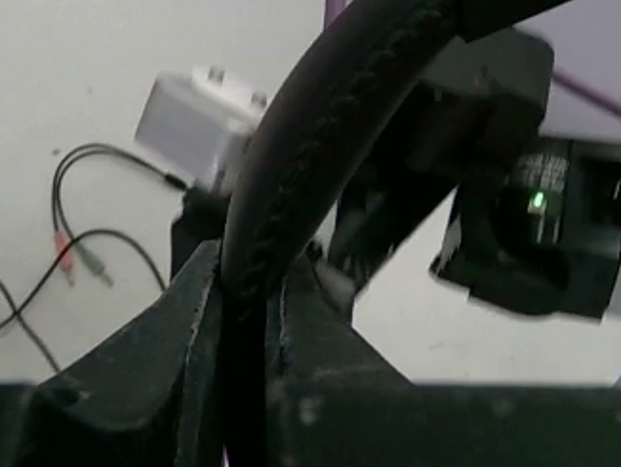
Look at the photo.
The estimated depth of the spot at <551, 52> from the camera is 29.3 cm.
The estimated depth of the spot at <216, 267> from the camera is 12.3 cm.
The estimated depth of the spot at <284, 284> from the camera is 11.4 cm.
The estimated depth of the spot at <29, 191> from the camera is 60.9 cm.
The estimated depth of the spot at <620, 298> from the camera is 34.6 cm.
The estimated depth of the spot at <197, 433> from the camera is 8.0 cm.
